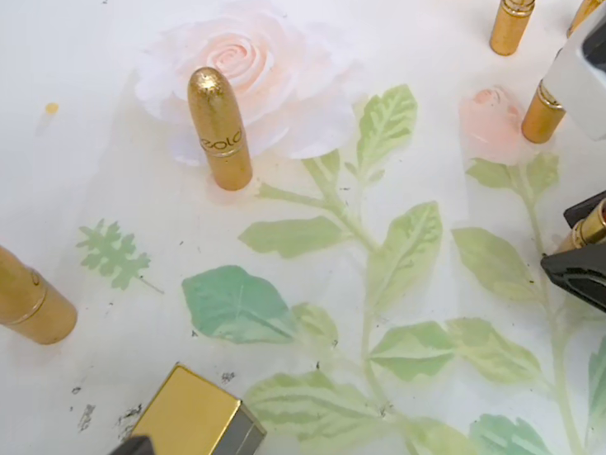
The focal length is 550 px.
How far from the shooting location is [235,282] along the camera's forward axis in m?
0.275

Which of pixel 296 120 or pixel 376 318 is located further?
pixel 296 120

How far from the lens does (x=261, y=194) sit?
292mm

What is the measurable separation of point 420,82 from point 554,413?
17.9cm

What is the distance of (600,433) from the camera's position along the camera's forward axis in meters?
0.234

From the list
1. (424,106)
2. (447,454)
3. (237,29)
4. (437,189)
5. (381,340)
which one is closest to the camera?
(447,454)

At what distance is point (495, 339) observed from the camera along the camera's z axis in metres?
0.253

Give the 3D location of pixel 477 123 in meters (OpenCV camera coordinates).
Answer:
(0.099, -0.055, 0.300)

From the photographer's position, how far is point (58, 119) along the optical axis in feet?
1.034

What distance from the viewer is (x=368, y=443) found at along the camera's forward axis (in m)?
0.243

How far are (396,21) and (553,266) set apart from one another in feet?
0.578

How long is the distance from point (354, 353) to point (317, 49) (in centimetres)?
16.6

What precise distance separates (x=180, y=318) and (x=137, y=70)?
13.4cm

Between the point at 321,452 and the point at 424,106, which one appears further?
the point at 424,106

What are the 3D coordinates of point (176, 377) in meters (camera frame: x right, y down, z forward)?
(-0.034, 0.040, 0.183)

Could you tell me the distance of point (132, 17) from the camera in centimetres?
34.0

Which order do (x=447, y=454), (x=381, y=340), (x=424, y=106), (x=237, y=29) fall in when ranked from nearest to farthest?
(x=447, y=454) < (x=381, y=340) < (x=424, y=106) < (x=237, y=29)

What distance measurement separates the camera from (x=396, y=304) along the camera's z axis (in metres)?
0.264

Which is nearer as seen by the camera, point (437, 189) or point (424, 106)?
point (437, 189)

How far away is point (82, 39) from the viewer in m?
0.335

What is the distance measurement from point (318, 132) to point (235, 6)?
98mm

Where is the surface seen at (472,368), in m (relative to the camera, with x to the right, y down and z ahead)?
(0.077, 0.060, 0.250)

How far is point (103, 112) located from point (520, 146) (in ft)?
0.727
